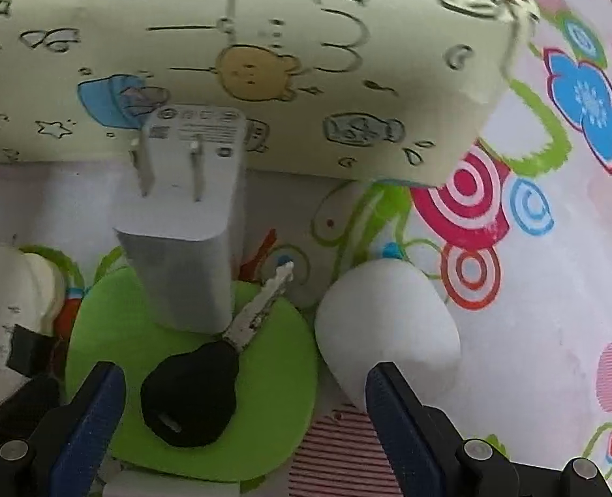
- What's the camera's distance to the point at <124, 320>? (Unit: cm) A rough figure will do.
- Approx. 13 cm.
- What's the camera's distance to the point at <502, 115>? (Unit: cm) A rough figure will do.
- Approx. 18 cm.
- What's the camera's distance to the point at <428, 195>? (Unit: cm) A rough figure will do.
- Approx. 16 cm.
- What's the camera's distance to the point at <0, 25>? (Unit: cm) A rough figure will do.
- Approx. 6 cm.
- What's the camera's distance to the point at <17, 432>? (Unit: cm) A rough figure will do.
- Approx. 9 cm.
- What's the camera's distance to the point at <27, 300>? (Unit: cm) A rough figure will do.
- Approx. 12 cm.
